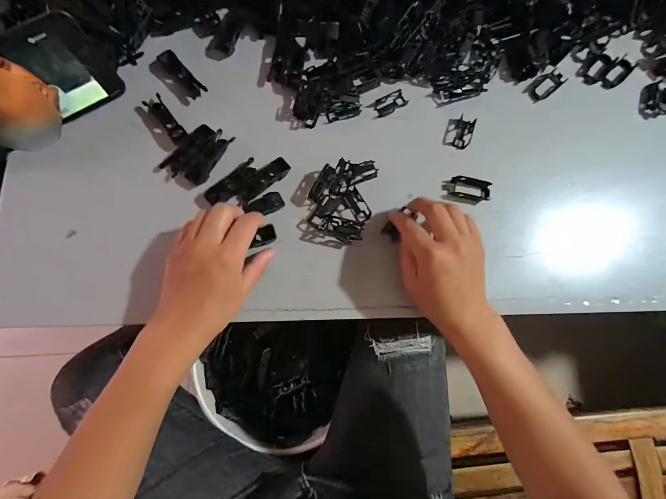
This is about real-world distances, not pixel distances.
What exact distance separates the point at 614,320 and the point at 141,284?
45.79 inches

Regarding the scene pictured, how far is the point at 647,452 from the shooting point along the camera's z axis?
55.6cm

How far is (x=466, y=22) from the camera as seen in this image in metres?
0.379

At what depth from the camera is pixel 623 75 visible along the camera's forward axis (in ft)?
1.325

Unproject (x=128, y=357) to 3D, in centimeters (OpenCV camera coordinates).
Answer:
(-16.7, 8.8, 25.2)

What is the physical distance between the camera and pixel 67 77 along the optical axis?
30.9 cm

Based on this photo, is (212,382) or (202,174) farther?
(212,382)

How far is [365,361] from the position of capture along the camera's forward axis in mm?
436

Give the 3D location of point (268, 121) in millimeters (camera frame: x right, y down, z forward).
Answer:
(-74, -147, 353)

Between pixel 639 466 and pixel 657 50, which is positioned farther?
pixel 639 466

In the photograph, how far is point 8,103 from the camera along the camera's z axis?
297mm

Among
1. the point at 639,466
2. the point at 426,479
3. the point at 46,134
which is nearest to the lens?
the point at 46,134

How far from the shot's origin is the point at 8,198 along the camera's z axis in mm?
310

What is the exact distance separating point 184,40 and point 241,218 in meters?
0.250

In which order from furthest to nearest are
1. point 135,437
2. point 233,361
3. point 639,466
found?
point 639,466
point 233,361
point 135,437

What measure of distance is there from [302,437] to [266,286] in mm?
306

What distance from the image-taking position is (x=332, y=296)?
0.325 metres

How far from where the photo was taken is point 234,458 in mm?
440

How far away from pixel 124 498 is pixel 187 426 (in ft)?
0.701

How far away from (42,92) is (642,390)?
4.414 ft

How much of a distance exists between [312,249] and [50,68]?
308 millimetres

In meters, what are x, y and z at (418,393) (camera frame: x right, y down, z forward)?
(0.116, 0.195, 0.417)

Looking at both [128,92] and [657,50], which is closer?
[128,92]
